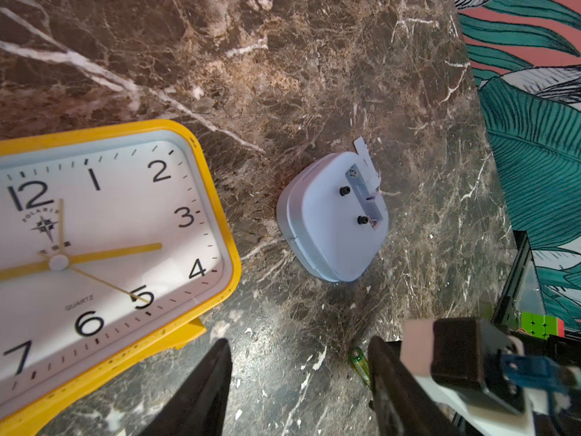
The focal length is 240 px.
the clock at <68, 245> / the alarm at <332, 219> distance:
15.6 cm.
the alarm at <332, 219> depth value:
19.2 cm.
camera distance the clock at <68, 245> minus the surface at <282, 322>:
-9.2 cm.
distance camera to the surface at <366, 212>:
21.8 cm.
